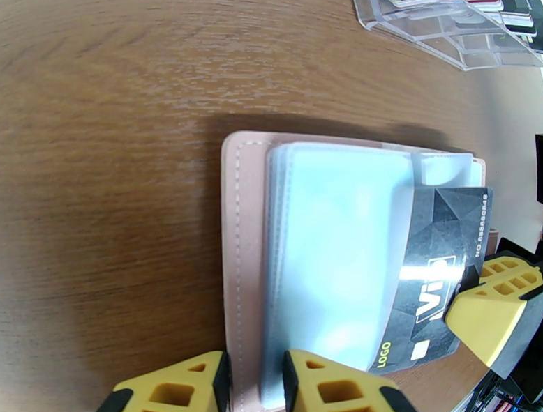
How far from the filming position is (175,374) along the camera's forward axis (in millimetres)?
68

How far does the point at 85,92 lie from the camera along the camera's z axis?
0.062 meters

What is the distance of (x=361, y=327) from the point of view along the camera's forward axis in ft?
0.313

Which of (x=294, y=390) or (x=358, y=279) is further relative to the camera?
(x=358, y=279)

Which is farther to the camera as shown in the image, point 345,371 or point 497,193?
point 497,193

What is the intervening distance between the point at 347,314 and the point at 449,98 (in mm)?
122

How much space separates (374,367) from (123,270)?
0.332 ft

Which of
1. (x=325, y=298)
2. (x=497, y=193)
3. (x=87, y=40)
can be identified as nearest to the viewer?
(x=87, y=40)

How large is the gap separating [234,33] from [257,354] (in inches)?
3.98

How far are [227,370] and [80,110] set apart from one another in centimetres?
8.9

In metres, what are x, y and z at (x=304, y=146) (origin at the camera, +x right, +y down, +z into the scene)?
(0.009, -0.016, 0.078)

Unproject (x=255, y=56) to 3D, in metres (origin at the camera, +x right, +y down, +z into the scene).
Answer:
(-0.004, -0.046, 0.082)

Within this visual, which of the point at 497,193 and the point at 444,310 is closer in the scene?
the point at 444,310

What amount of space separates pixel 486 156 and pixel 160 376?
20.7 centimetres

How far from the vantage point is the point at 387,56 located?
0.342ft

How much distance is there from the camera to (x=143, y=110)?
0.230 feet

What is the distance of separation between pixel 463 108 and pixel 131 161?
0.167 metres

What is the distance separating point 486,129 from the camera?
0.492 ft

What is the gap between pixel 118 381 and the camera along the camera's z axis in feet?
0.238

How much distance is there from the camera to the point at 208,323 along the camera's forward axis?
0.276ft

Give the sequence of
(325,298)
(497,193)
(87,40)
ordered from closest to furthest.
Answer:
(87,40), (325,298), (497,193)

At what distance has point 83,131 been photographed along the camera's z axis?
0.064m

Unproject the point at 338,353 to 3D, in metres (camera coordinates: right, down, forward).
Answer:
(0.024, 0.053, 0.094)
